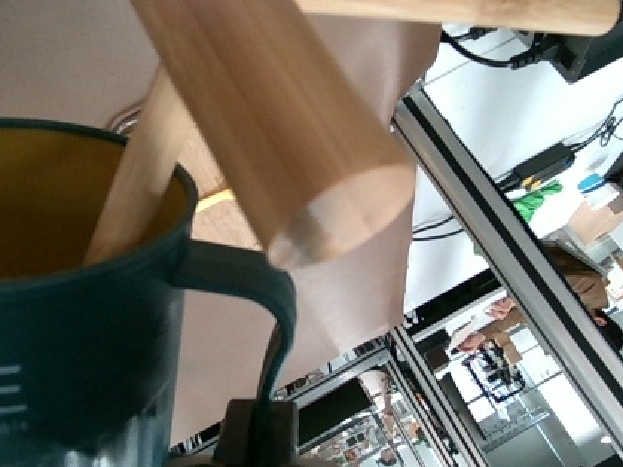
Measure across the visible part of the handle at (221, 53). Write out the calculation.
True size ≈ 2.1 cm
Edges: (173, 80), (299, 12)
Apparent size = √((299 − 173)² + (80 − 12)²) = 143 px
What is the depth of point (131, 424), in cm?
12.2
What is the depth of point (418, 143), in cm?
62.5
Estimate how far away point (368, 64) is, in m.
0.551
